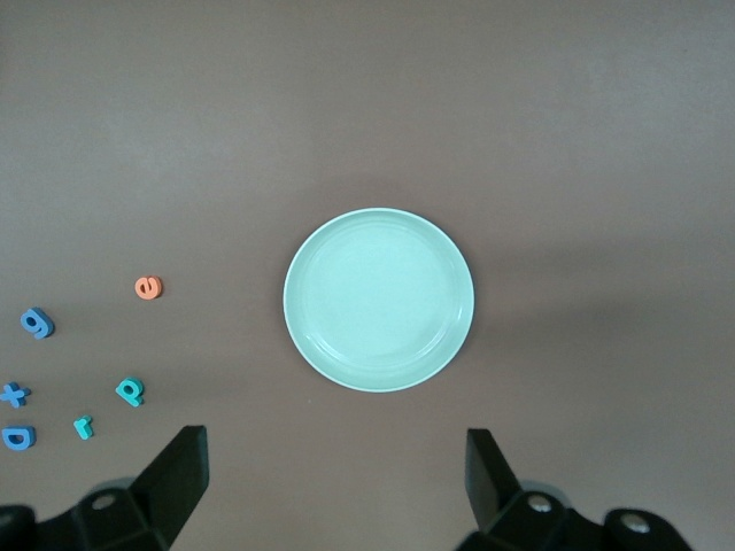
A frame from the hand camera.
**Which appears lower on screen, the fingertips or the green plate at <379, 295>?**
the fingertips

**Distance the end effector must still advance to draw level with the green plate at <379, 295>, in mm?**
approx. 323 millimeters

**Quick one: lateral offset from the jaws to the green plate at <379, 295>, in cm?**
right: 2.4 centimeters

